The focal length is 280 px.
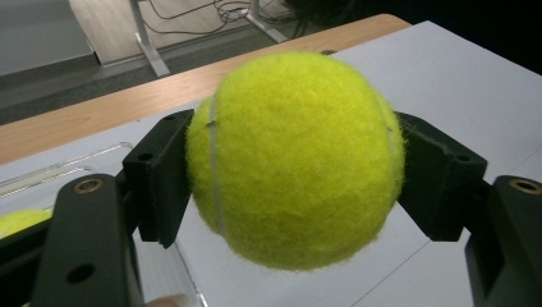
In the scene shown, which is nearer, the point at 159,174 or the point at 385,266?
the point at 159,174

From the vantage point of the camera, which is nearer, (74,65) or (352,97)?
(352,97)

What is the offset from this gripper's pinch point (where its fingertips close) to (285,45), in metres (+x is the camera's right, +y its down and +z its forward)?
(0.024, -0.203, 0.424)

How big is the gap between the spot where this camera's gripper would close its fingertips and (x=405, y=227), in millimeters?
221

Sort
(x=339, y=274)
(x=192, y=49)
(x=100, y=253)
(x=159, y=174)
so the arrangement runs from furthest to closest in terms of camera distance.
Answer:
(x=192, y=49)
(x=339, y=274)
(x=159, y=174)
(x=100, y=253)

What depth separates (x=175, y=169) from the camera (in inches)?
3.27

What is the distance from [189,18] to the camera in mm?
2016

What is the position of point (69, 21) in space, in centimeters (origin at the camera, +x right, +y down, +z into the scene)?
(-102.3, -67.3, 139.7)

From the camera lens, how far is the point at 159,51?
170.6cm

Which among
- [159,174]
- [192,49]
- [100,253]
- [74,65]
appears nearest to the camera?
[100,253]

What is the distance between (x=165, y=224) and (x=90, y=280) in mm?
31

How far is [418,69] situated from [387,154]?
474 millimetres

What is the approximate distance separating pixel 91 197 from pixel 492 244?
0.324 feet

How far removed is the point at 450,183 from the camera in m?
0.075

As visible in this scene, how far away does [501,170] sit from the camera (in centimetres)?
32.6

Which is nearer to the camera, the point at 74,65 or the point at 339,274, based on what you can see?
the point at 339,274

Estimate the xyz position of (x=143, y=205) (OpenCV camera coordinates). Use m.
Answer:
(-0.035, 0.014, 0.076)

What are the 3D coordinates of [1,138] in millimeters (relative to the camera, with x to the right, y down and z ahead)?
(-339, -19, 348)

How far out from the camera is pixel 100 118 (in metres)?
0.379

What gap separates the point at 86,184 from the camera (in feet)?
0.243

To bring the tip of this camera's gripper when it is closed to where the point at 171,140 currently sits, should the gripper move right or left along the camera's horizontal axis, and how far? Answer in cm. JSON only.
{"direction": "left", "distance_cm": 3.4}

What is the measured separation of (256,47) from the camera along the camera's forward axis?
70.78 inches

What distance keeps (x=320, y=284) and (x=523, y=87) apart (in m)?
0.475

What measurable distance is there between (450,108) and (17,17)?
5.858ft

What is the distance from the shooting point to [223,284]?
22.5 centimetres

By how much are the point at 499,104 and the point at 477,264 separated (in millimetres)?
461

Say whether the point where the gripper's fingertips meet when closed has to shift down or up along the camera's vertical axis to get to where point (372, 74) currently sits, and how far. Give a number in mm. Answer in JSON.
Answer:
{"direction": "up", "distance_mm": 121}
